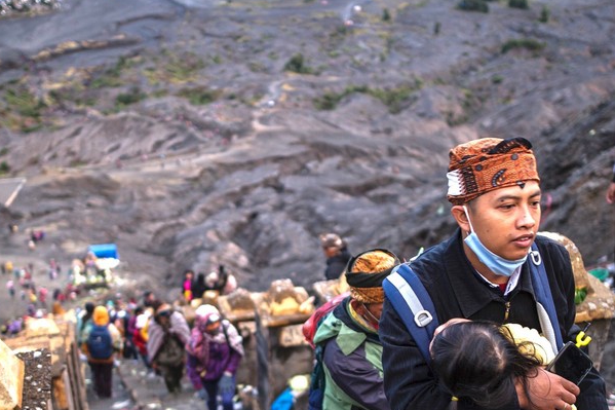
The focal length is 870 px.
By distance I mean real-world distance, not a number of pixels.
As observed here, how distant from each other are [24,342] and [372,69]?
4873cm

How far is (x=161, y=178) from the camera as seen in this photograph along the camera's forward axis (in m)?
39.8

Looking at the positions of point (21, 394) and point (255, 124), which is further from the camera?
point (255, 124)

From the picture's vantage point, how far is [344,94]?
49410 mm

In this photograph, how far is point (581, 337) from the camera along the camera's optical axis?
9.34 ft

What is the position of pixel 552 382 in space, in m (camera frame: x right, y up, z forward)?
(0.70, -0.51, 2.45)

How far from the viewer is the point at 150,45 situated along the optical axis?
185ft

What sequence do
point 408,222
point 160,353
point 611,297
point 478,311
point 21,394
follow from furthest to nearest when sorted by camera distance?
point 408,222, point 160,353, point 611,297, point 21,394, point 478,311

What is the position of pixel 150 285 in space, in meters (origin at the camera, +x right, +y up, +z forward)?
(-5.62, -2.87, 30.85)

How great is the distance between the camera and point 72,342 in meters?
9.89

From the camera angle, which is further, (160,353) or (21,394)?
(160,353)

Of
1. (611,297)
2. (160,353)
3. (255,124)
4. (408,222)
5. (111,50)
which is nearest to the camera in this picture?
(611,297)

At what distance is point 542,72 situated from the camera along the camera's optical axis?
51.0 metres

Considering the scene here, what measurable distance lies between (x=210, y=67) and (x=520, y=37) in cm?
1987

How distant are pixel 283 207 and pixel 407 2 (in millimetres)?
33100

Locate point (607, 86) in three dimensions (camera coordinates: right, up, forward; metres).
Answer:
(15.12, 5.90, 44.87)

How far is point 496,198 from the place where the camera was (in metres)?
2.67

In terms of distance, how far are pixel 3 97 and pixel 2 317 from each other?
78.6ft

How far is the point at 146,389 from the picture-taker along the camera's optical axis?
12078 millimetres

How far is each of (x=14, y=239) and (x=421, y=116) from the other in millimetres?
22966

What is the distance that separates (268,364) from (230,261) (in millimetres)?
23712

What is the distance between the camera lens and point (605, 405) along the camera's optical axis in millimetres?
2718
